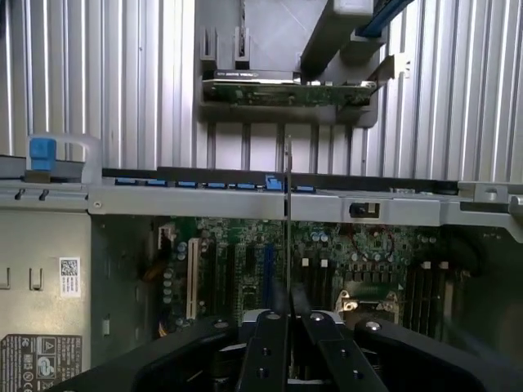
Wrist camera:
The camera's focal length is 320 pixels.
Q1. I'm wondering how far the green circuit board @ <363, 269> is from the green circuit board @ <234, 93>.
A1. 9.3 inches

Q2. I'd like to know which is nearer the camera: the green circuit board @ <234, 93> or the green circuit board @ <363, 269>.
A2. the green circuit board @ <234, 93>

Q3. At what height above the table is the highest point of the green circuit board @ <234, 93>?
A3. 3.2 inches

